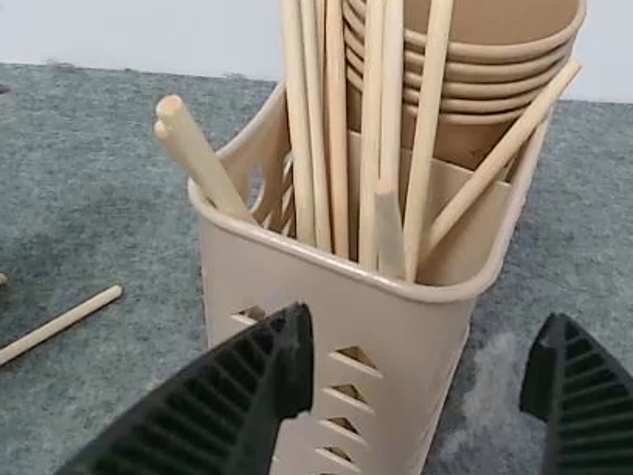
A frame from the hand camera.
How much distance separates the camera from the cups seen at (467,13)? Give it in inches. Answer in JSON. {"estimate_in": 9.5}
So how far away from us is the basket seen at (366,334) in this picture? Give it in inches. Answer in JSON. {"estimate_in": 6.6}
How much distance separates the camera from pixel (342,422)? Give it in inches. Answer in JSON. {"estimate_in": 8.1}
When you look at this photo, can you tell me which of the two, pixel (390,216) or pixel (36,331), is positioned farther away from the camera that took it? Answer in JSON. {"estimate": "pixel (36,331)"}
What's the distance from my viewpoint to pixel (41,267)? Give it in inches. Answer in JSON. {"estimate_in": 13.9}
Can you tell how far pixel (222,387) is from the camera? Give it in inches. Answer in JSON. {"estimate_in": 4.3}
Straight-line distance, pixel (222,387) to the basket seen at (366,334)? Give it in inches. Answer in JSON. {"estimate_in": 2.5}
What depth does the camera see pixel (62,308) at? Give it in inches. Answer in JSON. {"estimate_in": 13.2}
